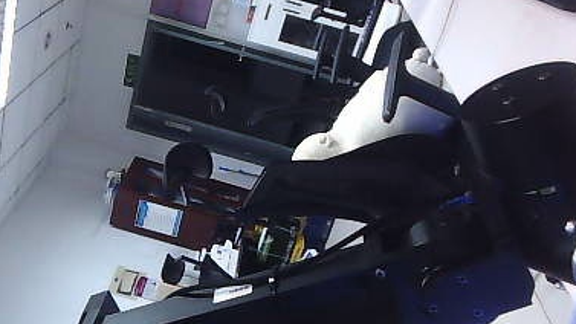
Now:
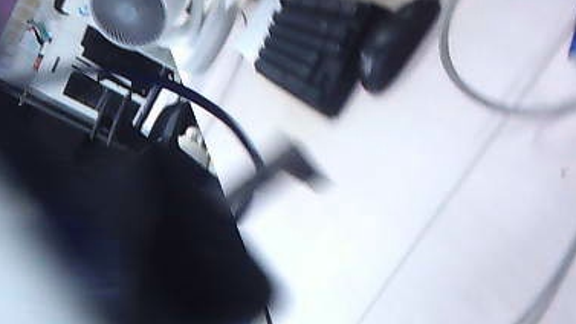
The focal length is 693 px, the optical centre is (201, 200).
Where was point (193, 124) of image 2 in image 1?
[420, 45]
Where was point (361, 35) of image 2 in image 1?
out of view
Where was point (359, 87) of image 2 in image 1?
out of view
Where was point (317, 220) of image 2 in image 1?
hidden
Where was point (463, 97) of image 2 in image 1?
out of view
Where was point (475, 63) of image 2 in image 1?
out of view
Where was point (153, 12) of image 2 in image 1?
out of view
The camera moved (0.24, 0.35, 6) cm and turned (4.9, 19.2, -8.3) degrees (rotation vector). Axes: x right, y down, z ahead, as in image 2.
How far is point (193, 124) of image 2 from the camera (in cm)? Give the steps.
In image 1: (420, 45)
Lens distortion: small
With the camera's turn undone = (420, 45) rotated by (-4.9, -19.2, 8.3) degrees = (195, 127)
Parallax in y = 127 − 124 = 3 px, too small to triangulate
Depth by eye ≈ 193.8 cm
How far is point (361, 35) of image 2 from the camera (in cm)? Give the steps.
In image 1: out of view, so can't triangulate
Depth by eye ≈ 80.6 cm
